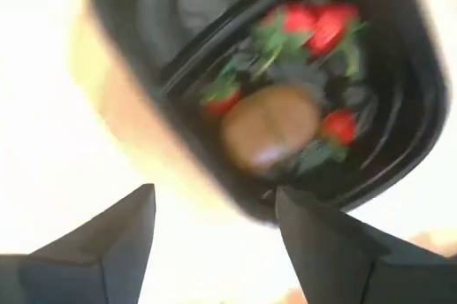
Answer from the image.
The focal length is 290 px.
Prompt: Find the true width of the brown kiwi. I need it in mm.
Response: 66 millimetres, roughly.

